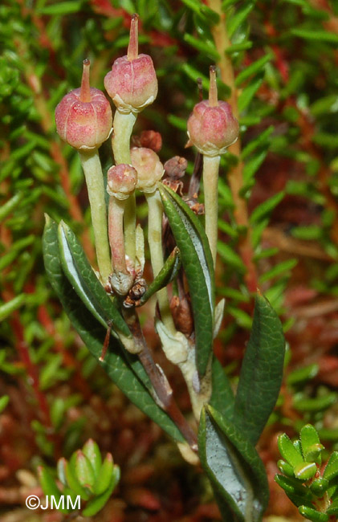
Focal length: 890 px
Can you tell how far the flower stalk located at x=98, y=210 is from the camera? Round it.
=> roughly 8 cm
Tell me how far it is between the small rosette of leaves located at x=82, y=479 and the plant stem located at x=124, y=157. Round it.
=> roughly 4 cm
